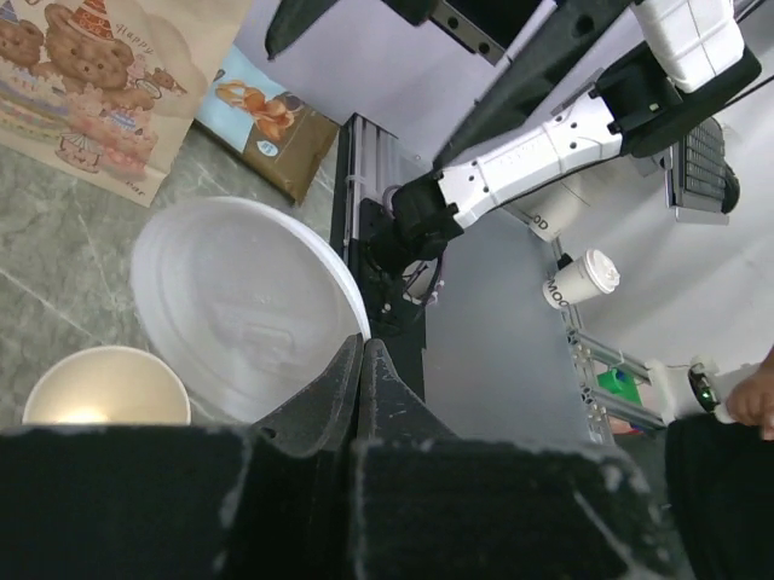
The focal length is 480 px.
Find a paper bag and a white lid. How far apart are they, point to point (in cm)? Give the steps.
Paper bag: pixel (105, 77), depth ≈ 36.2 cm
White lid: pixel (602, 272), depth ≈ 87.2 cm
Offset across the image ≈ 63.2 cm
Depth offset = 87.2 − 36.2 = 51.0 cm
Distance = √(offset across the image² + depth offset²) = √(63.2² + 51.0²) = 81.2 cm
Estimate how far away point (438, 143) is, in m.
0.857
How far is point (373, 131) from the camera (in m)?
0.812
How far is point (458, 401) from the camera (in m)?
0.637
